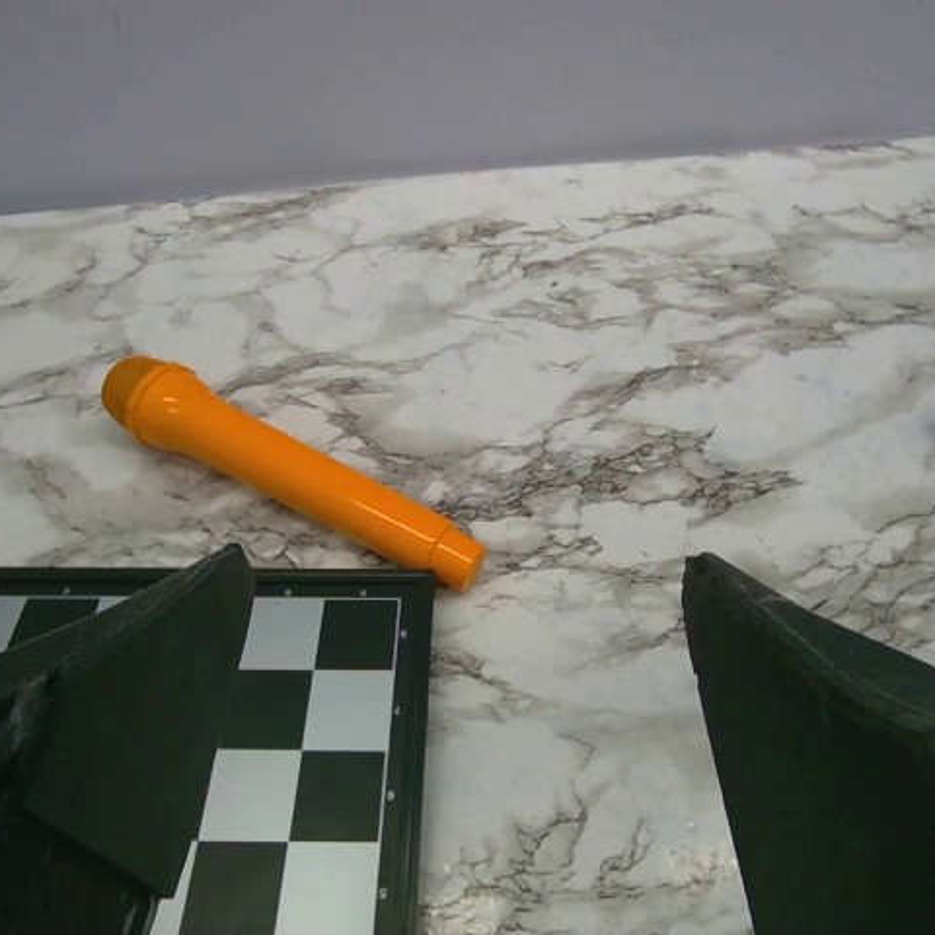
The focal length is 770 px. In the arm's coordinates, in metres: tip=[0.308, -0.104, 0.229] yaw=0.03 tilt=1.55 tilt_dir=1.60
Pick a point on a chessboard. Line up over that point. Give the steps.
Chessboard: at (310, 822)
Where the gripper would land: (479, 844)
Error right in the picture ≈ -0.067 m
Error up in the picture ≈ 0.003 m
Picture right, in the arm's axes = (cos(yaw), sin(yaw)) = (cos(0.03), sin(0.03)) = (1.000, 0.030)
Picture up, in the arm's axes = (-sin(yaw), cos(yaw)) = (-0.030, 1.000)
Move = error right × picture right + error up × picture up = -0.067 × (1.000, 0.030) + 0.003 × (-0.030, 1.000) = (-0.067, 0.001) m
Goal = tip + move = (0.308, -0.104) + (-0.067, 0.001) = (0.241, -0.103) m
Distance to move = √((-0.067)² + 0.001²) = 0.067 m
Lined up to begin with (within 0.02 m)? 0.067 ≥ 0.02, so no
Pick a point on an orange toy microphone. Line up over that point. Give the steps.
Orange toy microphone: at (160, 400)
Where the gripper would land: (479, 844)
Error right in the picture ≈ -0.172 m
Error up in the picture ≈ 0.207 m
Picture right, in the arm's axes = (cos(yaw), sin(yaw)) = (cos(0.03), sin(0.03)) = (1.000, 0.030)
Picture up, in the arm's axes = (-sin(yaw), cos(yaw)) = (-0.030, 1.000)
Move = error right × picture right + error up × picture up = -0.172 × (1.000, 0.030) + 0.207 × (-0.030, 1.000) = (-0.178, 0.202) m
Goal = tip + move = (0.308, -0.104) + (-0.178, 0.202) = (0.130, 0.098) m
Distance to move = √((-0.178)² + 0.202²) = 0.269 m
Lined up to begin with (within 0.02 m)? 0.269 ≥ 0.02, so no
